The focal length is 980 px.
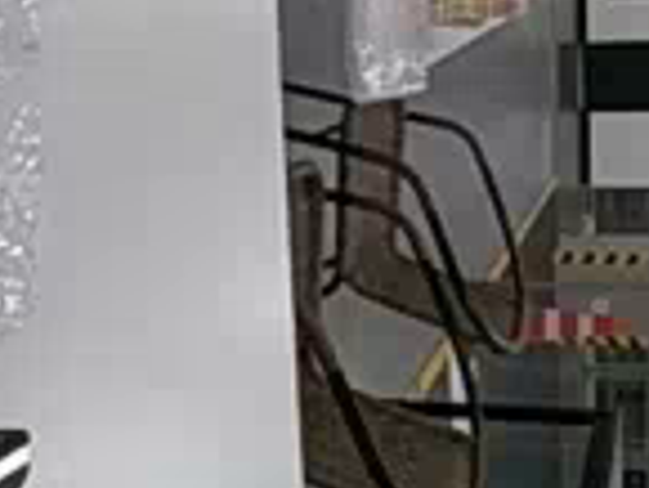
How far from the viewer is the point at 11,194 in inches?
15.29

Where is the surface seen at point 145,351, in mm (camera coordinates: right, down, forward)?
(-91, 54, 537)

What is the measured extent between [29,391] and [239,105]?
0.243m

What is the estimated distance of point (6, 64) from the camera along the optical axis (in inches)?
14.88

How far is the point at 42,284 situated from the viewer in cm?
45.2

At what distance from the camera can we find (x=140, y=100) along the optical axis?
519 mm

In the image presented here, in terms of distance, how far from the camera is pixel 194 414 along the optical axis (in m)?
0.588

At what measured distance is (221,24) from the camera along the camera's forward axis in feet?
1.950

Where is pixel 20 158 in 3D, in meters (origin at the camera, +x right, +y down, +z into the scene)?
(-0.115, -0.034, 0.391)

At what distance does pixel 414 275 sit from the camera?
6.807ft

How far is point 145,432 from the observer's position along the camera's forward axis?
54.1 cm

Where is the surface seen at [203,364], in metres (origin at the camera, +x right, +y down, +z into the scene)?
(-0.068, 0.069, 0.596)

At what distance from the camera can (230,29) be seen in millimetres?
606
